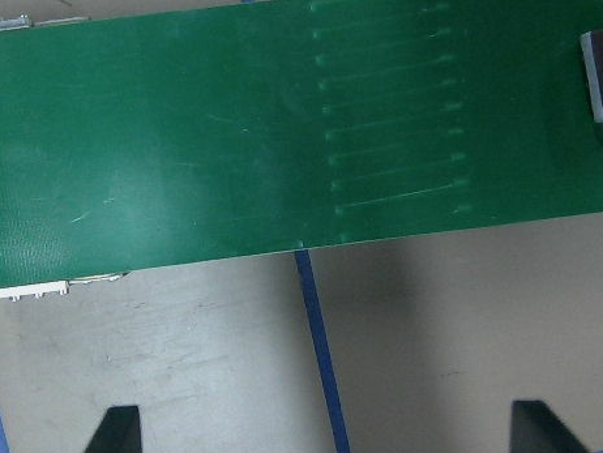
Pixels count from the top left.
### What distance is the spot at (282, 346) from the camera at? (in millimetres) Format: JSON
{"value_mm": 440}

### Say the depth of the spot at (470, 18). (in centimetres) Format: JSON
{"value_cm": 36.0}

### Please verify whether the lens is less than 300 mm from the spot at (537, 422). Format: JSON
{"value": true}

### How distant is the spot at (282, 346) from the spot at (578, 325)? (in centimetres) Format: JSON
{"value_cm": 21.5}

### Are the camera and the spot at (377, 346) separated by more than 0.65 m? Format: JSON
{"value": false}

